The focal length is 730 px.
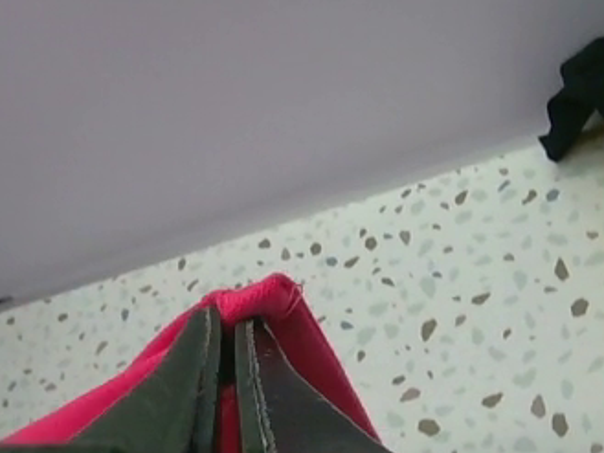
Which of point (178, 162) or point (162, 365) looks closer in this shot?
point (162, 365)

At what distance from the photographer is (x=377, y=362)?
0.74 meters

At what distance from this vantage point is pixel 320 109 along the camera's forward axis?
0.82 meters

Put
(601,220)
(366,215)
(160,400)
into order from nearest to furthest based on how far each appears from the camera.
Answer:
1. (160,400)
2. (601,220)
3. (366,215)

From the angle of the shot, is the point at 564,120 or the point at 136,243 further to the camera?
the point at 136,243

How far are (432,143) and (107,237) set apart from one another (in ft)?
1.52

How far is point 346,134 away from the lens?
2.789 ft

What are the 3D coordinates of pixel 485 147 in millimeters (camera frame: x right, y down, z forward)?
(205, -89, 837)

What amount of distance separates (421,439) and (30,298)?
681mm

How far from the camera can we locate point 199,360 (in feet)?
0.35

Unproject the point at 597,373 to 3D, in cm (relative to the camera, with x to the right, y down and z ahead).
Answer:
(24.9, 12.5, 63.3)

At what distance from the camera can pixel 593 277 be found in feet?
2.25

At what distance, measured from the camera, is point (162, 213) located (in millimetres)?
963

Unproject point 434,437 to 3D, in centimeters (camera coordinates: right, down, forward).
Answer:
(11.8, 19.1, 66.3)

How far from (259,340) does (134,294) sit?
87.9 centimetres

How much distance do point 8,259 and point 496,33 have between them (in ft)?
2.44

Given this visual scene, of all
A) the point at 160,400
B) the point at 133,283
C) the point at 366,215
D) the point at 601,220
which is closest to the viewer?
the point at 160,400

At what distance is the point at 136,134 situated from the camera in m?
0.85

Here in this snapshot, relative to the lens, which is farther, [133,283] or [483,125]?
[133,283]

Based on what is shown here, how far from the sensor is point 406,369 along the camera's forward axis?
0.72m

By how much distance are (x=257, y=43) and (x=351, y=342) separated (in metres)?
0.33

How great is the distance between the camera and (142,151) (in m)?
0.87

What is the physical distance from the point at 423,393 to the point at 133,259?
1.600 ft
